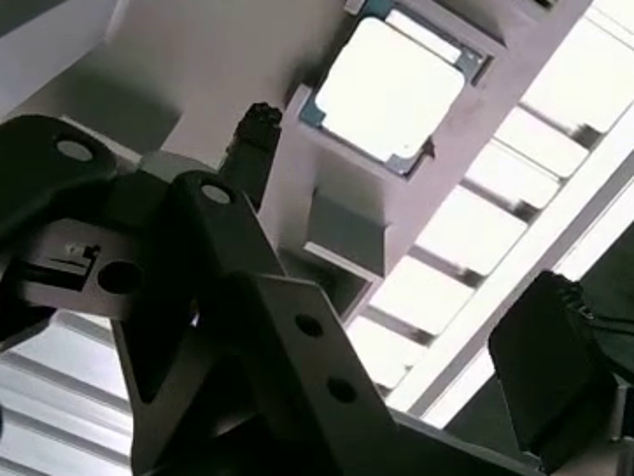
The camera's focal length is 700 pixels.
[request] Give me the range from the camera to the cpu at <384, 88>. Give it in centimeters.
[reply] approx. 24.8 cm
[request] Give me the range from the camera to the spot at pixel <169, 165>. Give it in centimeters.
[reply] approx. 12.3 cm
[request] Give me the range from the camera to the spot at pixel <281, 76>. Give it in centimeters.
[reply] approx. 26.5 cm
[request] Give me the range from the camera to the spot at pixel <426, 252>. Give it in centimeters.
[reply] approx. 30.9 cm
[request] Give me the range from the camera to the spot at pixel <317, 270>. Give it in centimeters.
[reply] approx. 30.5 cm
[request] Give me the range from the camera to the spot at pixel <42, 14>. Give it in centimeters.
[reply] approx. 18.4 cm
